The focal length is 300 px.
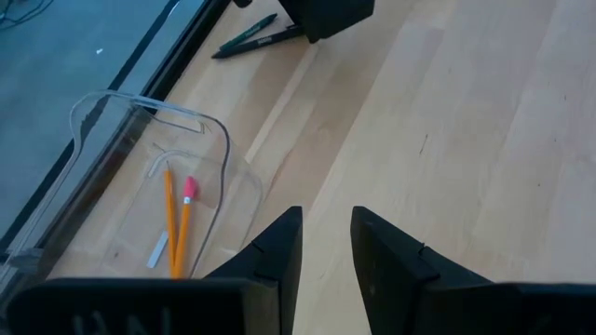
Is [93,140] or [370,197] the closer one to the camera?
[370,197]

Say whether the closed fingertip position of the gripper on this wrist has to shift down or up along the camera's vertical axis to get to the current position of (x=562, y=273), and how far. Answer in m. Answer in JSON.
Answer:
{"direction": "down", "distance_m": 0.063}

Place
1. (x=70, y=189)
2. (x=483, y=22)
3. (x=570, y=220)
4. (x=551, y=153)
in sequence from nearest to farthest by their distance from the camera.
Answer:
(x=570, y=220) < (x=551, y=153) < (x=483, y=22) < (x=70, y=189)

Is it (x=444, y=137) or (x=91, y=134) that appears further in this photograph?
(x=91, y=134)

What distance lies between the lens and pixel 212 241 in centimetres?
31.3

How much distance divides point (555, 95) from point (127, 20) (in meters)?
2.404

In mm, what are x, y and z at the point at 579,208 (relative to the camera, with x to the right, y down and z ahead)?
(236, 32, 252)

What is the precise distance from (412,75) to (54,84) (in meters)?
2.381

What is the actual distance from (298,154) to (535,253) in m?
0.230

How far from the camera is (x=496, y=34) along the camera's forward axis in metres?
0.323

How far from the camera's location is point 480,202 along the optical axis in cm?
27.1

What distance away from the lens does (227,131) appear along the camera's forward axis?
1.157 ft

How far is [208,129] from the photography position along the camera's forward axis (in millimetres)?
362

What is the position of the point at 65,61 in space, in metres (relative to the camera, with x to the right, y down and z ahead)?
(-1.558, -0.722, 1.977)

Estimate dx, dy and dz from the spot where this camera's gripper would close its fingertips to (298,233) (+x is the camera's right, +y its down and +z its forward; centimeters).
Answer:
(-1.1, -0.2, -2.7)

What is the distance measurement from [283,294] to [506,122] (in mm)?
313

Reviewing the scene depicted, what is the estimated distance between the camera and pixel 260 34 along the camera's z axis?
0.397 m

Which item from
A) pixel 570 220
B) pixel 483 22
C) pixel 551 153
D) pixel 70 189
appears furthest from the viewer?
pixel 70 189

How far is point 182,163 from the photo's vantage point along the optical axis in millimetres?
354

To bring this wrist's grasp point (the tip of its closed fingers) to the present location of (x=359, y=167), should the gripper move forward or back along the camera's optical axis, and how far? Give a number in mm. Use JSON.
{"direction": "forward", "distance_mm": 197}

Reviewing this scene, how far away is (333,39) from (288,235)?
0.343m

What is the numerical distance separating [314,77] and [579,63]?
26.5cm

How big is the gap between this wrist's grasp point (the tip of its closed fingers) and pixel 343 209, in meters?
0.189

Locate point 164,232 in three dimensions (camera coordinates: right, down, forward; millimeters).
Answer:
(-149, 67, 329)

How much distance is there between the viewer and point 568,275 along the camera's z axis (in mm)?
239

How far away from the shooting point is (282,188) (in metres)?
0.316
